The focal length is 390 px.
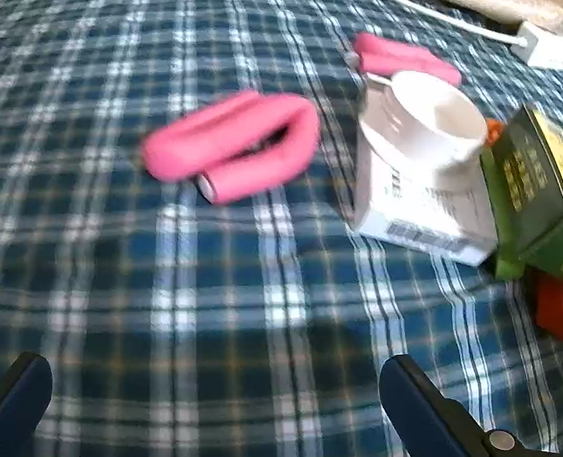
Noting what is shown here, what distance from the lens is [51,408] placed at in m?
0.097

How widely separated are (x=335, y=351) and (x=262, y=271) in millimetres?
39

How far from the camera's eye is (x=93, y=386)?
10.4 cm

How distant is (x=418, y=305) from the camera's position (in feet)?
0.477

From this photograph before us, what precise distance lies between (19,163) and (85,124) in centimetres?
4.0

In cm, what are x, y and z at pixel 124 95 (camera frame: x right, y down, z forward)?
(-8.2, -7.3, 18.8)

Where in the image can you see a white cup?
(435, 122)

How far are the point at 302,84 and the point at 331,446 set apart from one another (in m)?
0.188

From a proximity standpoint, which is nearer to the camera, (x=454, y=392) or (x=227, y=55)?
(x=454, y=392)

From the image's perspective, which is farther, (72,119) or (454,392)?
(72,119)

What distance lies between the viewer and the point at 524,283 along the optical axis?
0.537 feet

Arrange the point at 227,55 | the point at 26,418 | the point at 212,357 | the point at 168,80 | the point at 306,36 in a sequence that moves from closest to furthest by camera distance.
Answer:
the point at 26,418
the point at 212,357
the point at 168,80
the point at 227,55
the point at 306,36

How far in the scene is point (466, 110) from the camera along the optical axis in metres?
0.166

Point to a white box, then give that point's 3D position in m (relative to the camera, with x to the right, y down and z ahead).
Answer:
(421, 218), at (0.056, -0.004, 0.147)

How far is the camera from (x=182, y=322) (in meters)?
0.123

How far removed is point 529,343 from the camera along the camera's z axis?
0.479 feet

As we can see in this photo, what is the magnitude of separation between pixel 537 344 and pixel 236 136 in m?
0.165

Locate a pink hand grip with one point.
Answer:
(232, 151)

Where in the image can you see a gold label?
(555,193)

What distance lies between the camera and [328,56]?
246 millimetres

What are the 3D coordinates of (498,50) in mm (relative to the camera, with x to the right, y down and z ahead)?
(248, -194, 349)
